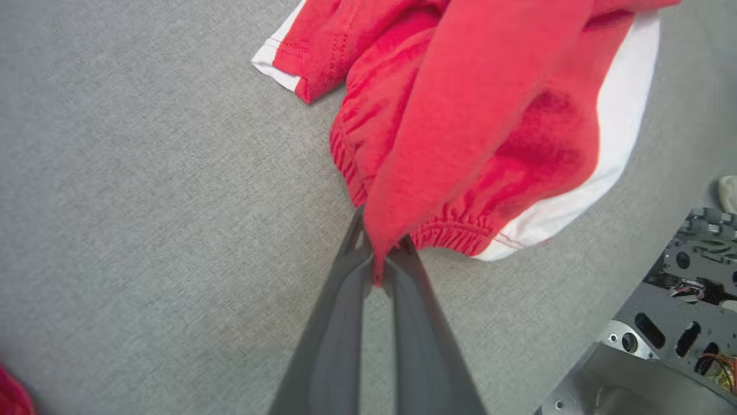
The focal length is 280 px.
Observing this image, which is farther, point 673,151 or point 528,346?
point 673,151

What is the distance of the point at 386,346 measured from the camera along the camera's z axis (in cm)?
15.1

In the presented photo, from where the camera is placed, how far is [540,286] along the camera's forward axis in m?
0.167

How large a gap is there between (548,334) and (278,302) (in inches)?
6.23

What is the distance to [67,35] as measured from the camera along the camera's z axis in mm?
152

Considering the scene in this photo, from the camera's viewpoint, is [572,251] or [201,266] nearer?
[201,266]

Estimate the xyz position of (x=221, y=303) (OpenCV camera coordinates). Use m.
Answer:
(-0.075, 0.053, 0.143)

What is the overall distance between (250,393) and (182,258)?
7.7 cm

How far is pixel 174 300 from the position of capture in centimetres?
14.2

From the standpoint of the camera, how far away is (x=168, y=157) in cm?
15.1

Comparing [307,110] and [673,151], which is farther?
[673,151]

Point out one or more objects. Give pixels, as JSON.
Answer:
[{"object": "garment", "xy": [478, 116]}]

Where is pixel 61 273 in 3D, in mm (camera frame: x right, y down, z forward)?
(-161, 39, 139)

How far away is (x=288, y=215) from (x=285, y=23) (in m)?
0.111

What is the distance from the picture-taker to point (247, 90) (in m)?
0.159

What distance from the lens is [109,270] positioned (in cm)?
14.1

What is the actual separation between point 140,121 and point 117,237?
64 millimetres

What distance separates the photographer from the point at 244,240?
14.8 centimetres
